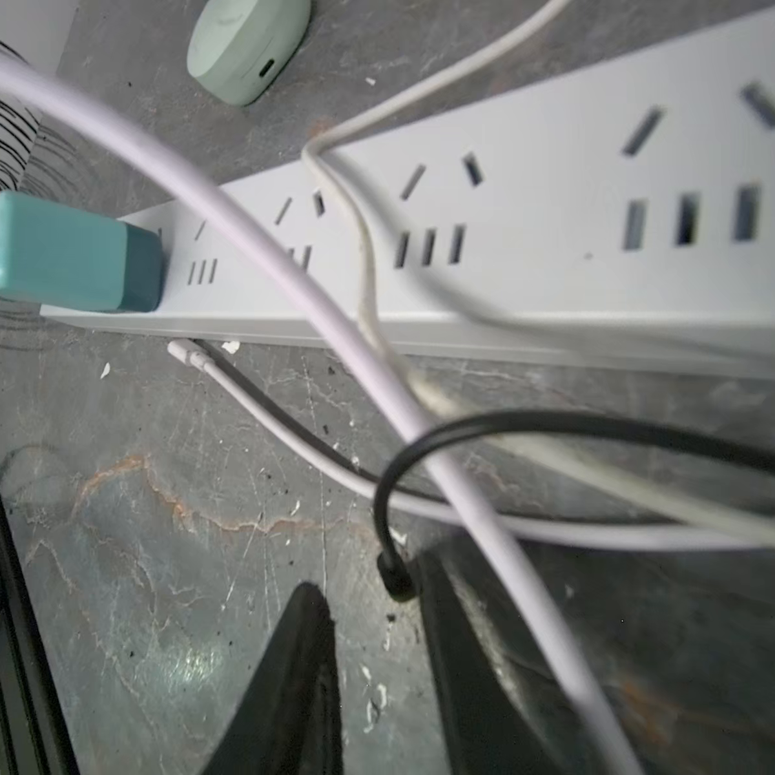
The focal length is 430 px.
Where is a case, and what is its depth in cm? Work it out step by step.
Location: (247, 46)
Edge pixels: (186, 53), (294, 53)
Span in pixels = 294 − 186 = 108 px
Real span ≈ 4.9 cm
Depth = focal length × real span / span in pixels = 430 × 4.9 / 108 = 19.5 cm
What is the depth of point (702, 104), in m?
0.07
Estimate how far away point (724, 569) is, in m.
0.08
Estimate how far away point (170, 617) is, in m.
0.17
